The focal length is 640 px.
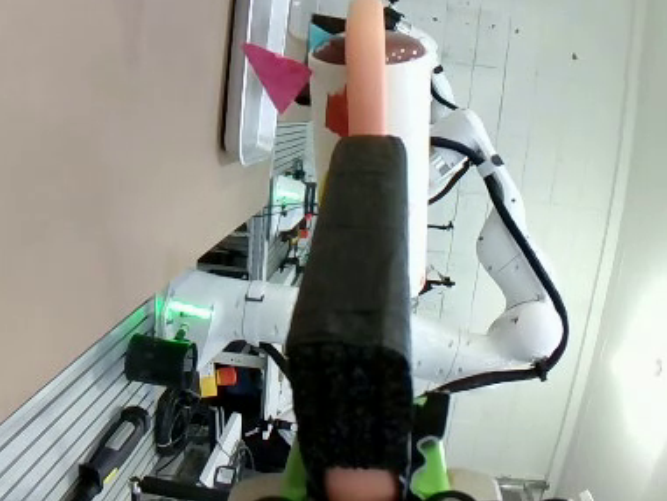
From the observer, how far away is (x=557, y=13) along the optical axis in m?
3.814

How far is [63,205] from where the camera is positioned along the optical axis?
0.429m

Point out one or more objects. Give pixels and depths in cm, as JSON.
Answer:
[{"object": "black rough-textured bar", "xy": [351, 291], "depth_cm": 9.6}]

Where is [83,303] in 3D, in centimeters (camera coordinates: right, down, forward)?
(-20.0, 4.4, 48.2)

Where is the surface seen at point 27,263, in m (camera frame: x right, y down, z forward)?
(-0.201, 0.010, 0.386)

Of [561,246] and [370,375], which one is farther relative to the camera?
[561,246]

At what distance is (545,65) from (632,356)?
1918 millimetres

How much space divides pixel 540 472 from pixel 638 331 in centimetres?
149.8

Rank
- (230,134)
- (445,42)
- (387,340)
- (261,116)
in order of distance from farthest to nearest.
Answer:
(445,42)
(261,116)
(230,134)
(387,340)

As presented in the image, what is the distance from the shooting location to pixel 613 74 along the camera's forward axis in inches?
151.22

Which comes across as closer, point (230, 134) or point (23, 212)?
point (23, 212)

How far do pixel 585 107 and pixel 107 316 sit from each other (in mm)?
3975

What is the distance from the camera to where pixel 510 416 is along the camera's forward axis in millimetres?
4303

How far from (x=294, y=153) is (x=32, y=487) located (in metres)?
2.240

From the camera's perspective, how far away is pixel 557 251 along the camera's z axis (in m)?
4.074

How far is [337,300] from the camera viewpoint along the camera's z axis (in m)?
0.095

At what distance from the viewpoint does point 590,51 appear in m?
3.836

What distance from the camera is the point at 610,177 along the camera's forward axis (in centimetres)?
394.8
